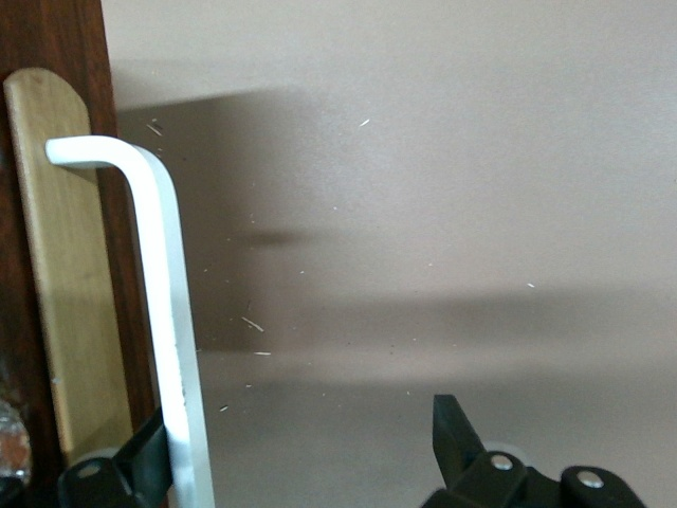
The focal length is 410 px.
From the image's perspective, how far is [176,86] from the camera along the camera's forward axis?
0.862ft

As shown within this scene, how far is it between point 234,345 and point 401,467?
139 millimetres

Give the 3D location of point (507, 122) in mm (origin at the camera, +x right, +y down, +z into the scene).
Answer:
(98, -81, 242)

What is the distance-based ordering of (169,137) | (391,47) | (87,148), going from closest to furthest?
(87,148) → (391,47) → (169,137)

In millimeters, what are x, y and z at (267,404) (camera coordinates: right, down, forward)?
(-51, 100, 280)

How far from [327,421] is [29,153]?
22.7 cm

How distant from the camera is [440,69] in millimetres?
243

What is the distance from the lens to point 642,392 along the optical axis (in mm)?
250

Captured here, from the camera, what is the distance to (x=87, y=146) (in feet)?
0.392

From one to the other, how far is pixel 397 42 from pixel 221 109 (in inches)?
4.58

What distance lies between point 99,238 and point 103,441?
6.7 cm

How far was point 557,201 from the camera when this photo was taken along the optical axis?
0.799ft

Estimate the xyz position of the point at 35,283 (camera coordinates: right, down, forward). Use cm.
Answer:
(-9.0, 0.7, 11.9)

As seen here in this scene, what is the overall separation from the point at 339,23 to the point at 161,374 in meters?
0.223

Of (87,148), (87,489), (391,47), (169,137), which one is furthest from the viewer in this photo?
(169,137)

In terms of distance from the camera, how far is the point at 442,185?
0.250 metres

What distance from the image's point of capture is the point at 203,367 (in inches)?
11.12

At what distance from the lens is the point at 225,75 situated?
0.258 meters

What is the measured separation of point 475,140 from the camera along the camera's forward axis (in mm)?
245

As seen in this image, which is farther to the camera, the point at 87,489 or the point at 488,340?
the point at 488,340

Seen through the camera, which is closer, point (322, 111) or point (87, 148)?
point (87, 148)

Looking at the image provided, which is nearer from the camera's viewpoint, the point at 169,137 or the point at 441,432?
the point at 441,432

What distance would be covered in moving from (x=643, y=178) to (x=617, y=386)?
12.7 cm
